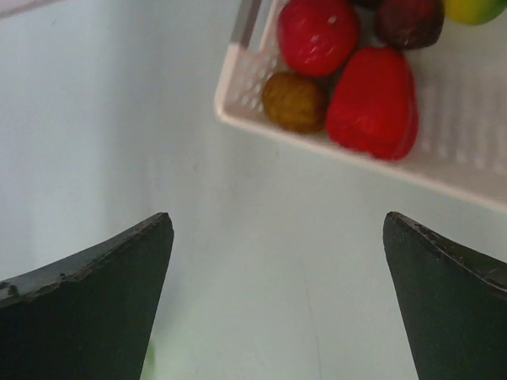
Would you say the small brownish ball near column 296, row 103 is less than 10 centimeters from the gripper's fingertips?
No.
